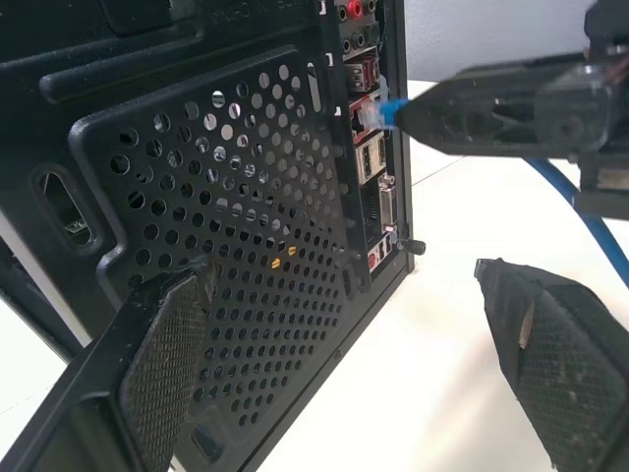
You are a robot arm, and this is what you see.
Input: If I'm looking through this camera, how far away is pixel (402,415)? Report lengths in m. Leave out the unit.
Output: 0.195
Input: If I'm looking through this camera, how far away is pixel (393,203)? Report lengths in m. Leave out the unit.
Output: 0.233
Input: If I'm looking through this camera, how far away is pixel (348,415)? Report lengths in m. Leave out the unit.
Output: 0.201
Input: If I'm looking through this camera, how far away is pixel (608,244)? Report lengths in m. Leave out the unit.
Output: 0.135
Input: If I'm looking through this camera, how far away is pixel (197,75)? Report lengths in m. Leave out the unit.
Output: 0.115
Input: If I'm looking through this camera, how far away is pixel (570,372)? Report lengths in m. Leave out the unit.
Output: 0.064
